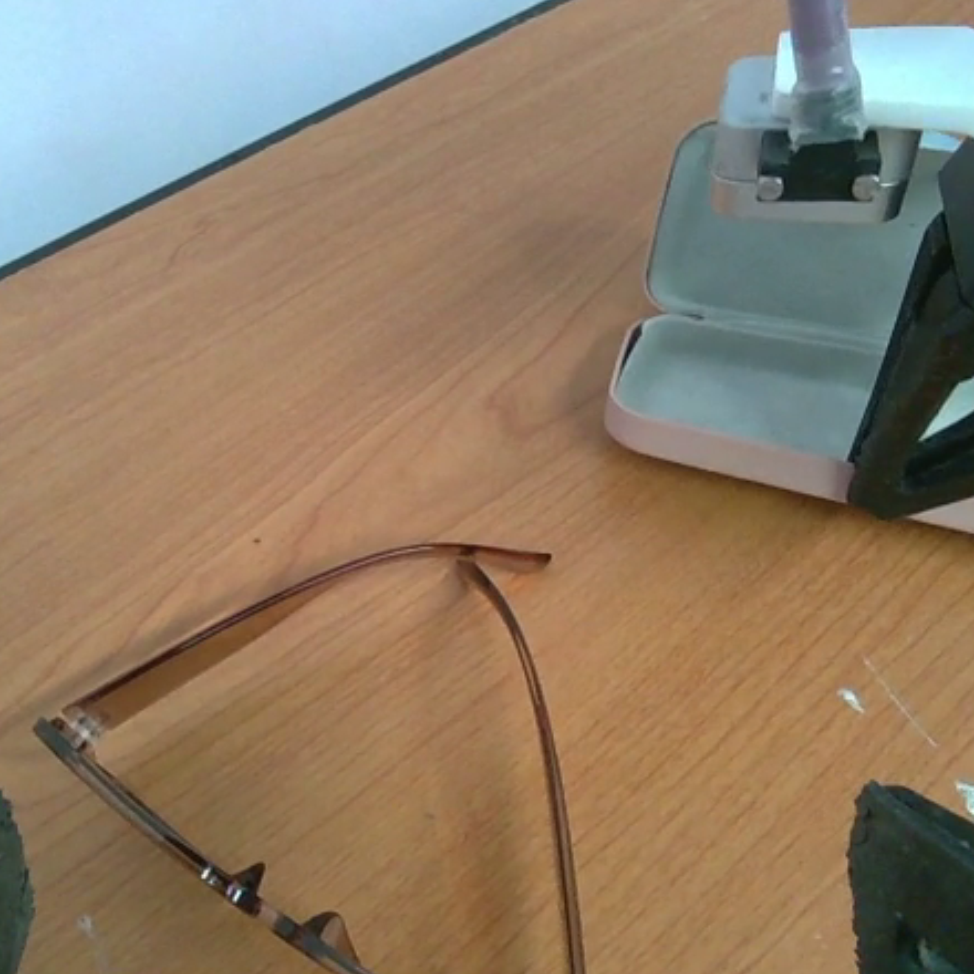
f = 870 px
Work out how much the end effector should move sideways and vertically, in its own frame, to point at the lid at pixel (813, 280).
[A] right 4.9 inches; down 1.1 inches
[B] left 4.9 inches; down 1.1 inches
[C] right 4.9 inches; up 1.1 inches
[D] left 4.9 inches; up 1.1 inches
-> [C] right 4.9 inches; up 1.1 inches
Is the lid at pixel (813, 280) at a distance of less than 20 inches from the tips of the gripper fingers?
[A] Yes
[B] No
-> [A] Yes
